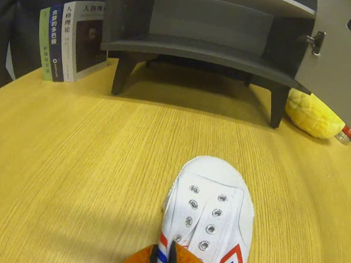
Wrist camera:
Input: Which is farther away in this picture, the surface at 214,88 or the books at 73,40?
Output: The surface at 214,88
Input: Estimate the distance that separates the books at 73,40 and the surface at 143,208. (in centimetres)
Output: Around 42.2 cm
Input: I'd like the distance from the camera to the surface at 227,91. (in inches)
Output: Around 18.5 in
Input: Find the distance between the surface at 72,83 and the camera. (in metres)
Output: Around 0.413 m
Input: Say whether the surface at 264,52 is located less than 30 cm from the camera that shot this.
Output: No
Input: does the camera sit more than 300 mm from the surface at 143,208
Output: No
